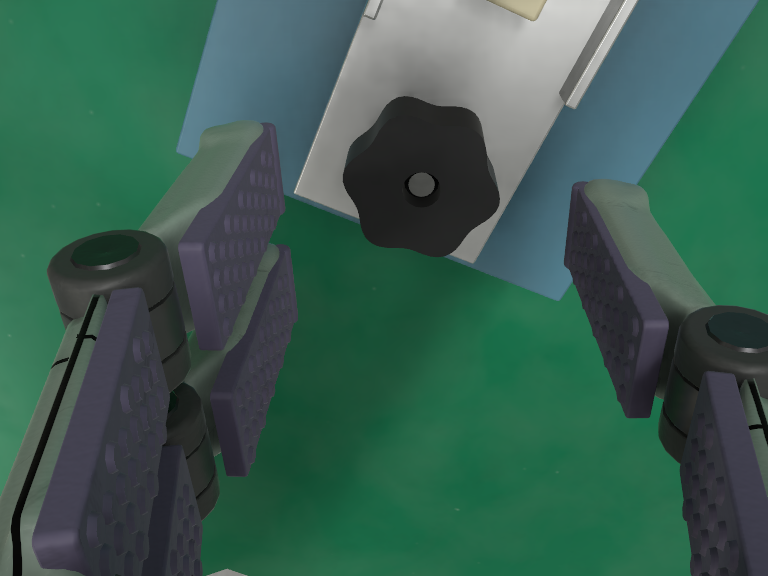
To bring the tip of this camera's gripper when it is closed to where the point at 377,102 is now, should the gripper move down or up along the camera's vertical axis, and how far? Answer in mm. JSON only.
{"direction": "up", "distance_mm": 41}

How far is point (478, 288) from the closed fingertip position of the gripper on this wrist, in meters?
0.154

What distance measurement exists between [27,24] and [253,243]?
17.0cm

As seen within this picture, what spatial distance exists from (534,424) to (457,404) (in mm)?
36

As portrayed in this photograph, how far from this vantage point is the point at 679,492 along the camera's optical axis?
33.8 cm

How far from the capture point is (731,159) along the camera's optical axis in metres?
0.251

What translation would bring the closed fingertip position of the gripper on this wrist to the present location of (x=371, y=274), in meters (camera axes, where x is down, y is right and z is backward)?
(-0.002, -0.013, -0.150)

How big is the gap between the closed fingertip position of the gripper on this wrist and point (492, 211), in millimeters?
41

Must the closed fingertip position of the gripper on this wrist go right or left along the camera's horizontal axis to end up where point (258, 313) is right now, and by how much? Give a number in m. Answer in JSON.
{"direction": "left", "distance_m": 0.030}

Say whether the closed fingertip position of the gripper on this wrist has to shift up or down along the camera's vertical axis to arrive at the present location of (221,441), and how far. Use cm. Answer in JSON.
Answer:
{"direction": "down", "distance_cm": 2.8}

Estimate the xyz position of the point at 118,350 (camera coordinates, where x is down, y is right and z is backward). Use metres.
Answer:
(0.007, -0.028, -0.077)

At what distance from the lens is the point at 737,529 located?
71 millimetres

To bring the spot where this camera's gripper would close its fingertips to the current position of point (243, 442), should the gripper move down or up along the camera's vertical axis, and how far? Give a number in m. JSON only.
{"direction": "down", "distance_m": 0.028}

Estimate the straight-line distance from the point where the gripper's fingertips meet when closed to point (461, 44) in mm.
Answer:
63

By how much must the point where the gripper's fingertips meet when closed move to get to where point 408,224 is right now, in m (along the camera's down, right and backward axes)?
(-0.011, -0.002, -0.037)

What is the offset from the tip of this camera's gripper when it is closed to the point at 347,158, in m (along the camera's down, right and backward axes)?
(-0.026, -0.016, -0.034)

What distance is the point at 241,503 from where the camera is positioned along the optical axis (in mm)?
356

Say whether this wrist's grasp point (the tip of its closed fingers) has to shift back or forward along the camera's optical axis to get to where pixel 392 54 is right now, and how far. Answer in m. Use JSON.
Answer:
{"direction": "forward", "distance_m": 0.036}

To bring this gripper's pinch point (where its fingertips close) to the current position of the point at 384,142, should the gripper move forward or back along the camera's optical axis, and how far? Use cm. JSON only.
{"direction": "forward", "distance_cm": 2.6}

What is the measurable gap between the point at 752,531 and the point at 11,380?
12.57 inches
